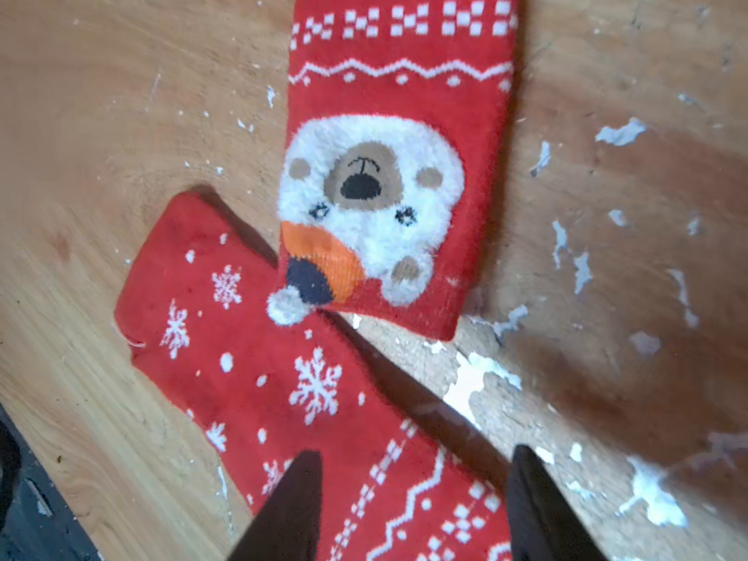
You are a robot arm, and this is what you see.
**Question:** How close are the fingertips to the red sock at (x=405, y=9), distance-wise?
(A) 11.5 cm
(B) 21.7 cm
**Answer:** A

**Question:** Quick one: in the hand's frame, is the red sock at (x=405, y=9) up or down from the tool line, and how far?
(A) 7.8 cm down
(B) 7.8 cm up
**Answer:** B

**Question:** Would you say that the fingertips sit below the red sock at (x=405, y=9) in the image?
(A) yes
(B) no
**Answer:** A

